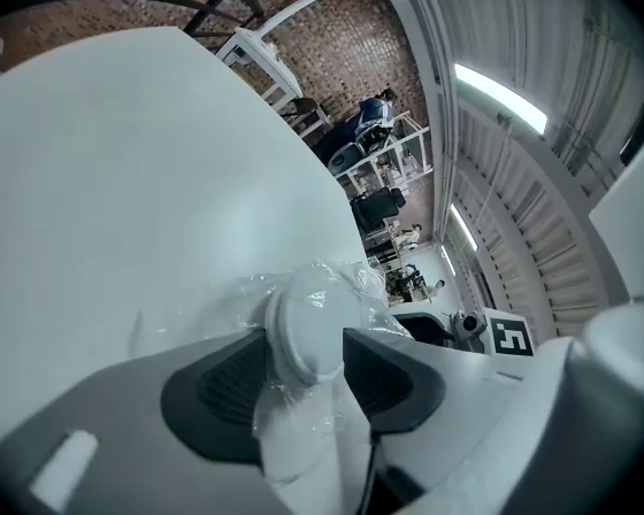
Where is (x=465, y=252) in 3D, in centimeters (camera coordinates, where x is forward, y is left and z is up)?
(436.8, -418.9, 9.7)

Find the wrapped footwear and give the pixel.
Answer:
[308,323]

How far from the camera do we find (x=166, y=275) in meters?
0.071

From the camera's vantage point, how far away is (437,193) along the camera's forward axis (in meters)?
4.234

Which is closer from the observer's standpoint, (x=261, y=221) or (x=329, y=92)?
(x=261, y=221)

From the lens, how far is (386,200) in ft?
8.991

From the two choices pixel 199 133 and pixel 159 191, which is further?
pixel 199 133

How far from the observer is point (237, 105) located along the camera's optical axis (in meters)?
0.173

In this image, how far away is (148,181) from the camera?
0.070 meters

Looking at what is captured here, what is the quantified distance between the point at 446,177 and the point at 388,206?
86.48 inches

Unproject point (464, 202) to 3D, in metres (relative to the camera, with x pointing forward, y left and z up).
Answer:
(3.930, -3.888, 1.414)

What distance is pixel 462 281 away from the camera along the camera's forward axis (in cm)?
446.9

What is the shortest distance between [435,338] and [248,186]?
276 mm

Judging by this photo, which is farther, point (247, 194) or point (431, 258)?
point (431, 258)

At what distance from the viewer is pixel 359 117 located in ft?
5.081

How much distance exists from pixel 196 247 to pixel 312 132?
2896mm

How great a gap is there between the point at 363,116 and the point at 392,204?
154.9cm

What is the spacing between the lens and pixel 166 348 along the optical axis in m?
0.068
